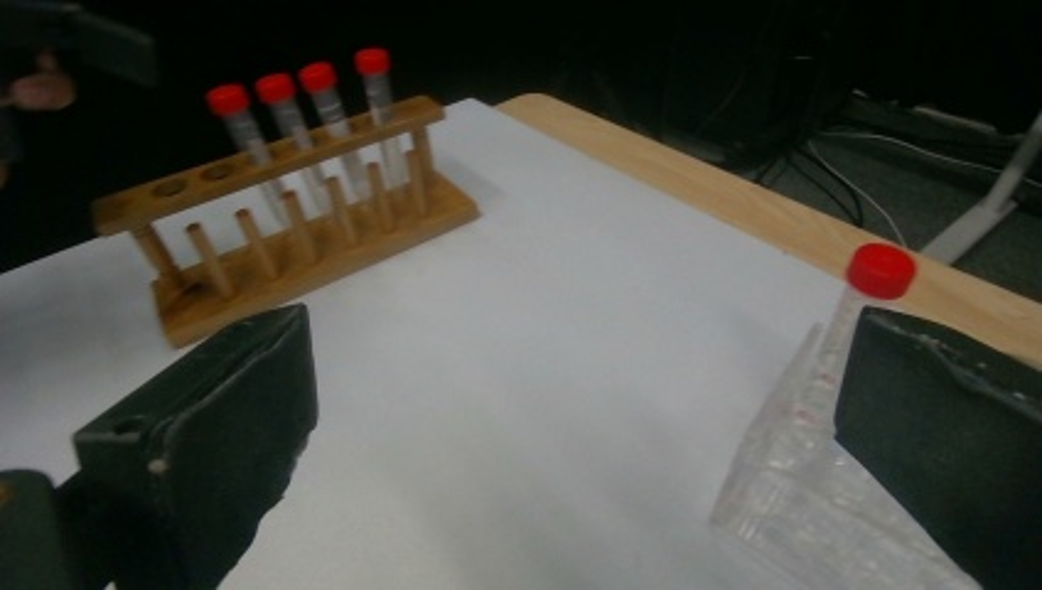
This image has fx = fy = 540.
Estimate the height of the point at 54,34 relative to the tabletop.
18.2 cm.
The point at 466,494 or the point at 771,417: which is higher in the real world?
The point at 771,417.
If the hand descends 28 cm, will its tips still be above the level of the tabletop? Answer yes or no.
No.
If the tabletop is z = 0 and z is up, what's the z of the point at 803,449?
7.0 cm.
